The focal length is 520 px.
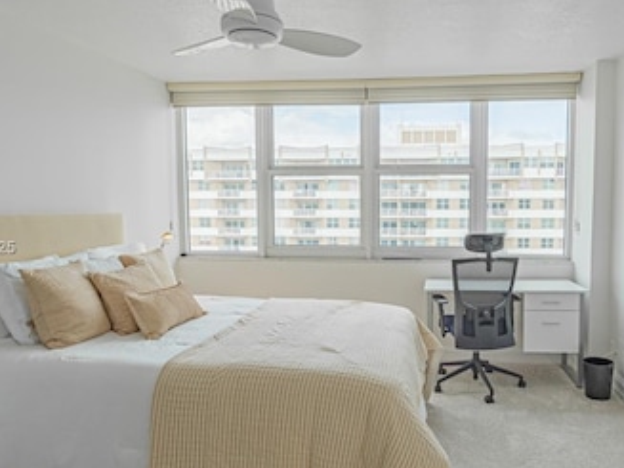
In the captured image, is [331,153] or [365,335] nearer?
[365,335]

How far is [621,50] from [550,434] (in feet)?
8.35

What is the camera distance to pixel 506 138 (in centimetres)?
428

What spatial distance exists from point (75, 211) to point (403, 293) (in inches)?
98.0

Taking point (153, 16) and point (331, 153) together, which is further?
point (331, 153)

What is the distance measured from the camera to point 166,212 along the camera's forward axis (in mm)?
4779

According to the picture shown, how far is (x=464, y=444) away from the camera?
278 cm

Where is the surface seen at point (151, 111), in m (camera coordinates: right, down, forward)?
(-1.27, -1.00, 4.53)

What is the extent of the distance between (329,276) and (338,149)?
1.12 meters

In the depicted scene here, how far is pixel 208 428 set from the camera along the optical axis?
6.48 feet

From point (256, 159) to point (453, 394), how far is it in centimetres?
266

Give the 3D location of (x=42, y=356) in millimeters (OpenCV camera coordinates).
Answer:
(-1090, 511, 2323)

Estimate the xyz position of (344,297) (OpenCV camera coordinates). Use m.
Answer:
(0.31, 0.54, 4.46)

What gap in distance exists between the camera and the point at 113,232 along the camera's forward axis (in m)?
3.85

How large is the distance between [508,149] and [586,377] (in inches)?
77.1

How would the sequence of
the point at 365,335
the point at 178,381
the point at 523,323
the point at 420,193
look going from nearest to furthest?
the point at 178,381, the point at 365,335, the point at 523,323, the point at 420,193

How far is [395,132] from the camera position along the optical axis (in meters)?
4.52

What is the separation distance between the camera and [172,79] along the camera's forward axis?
15.1 ft

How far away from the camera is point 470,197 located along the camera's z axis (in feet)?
14.4

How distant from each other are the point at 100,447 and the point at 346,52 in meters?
2.05

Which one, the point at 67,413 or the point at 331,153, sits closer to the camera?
the point at 67,413

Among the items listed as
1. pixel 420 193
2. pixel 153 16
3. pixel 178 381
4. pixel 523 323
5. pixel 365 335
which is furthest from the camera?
pixel 420 193

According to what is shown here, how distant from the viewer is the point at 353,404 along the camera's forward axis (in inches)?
72.9
